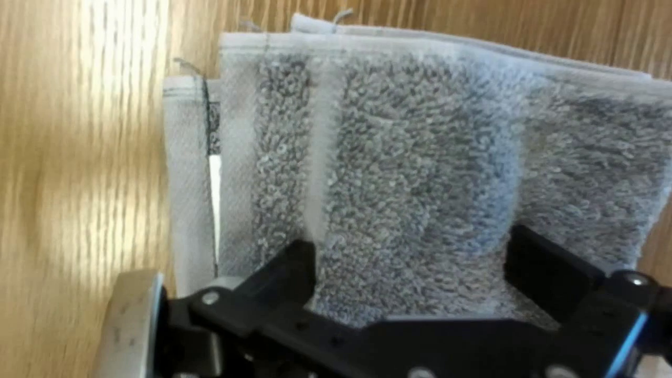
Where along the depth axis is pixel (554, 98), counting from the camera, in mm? Approximately 137 millimeters.
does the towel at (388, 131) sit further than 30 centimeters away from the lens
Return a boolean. False
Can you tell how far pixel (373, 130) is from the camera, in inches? It's about 5.1 inches away.
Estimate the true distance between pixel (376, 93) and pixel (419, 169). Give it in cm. 3.0 centimeters
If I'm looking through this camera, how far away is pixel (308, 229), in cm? 14.2 centimeters.
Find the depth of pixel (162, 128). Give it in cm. It's roughly 14.4 centimeters from the lens.
